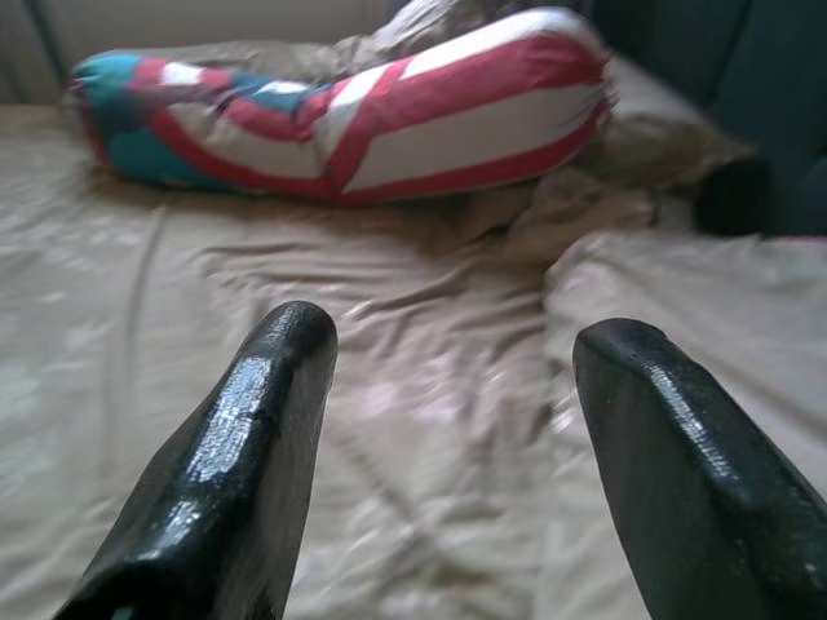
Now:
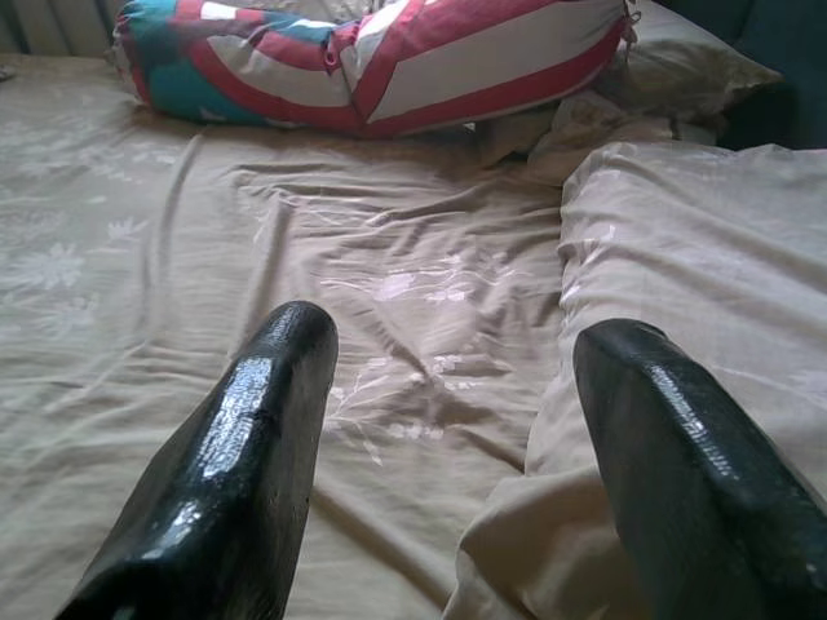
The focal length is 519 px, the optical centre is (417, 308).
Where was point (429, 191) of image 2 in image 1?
[409, 274]
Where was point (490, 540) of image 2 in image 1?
out of view
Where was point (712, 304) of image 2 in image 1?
hidden
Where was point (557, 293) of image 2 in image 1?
[548, 405]
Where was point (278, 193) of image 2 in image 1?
[251, 284]
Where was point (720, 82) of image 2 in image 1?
[695, 156]
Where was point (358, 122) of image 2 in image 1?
[332, 192]
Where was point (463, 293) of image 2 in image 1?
[452, 410]
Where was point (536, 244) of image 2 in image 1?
[522, 339]
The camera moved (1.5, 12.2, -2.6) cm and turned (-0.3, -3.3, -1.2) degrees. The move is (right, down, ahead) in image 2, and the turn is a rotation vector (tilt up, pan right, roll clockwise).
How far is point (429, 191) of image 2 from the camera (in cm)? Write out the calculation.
In image 1: (409, 274)
Lens distortion: small
Without the rotation = (409, 274) rotated by (0.3, 3.3, 1.2) degrees = (440, 271)
Shift in y = 271 − 191 = 80 px
Pixels from centre = 271 − 308 = -37 px
Depth = (focal length × move down − pixels from centre × move ahead) ÷ shift = (519 × 12.2 − (-37) × (-2.6)) ÷ 80 = (6331.8 − 96.2) ÷ 80 = 6235.6 ÷ 80 = 77.9 cm
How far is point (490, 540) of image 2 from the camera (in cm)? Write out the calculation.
In image 1: out of view, so can't triangulate
Estimated depth ≈ 29.5 cm
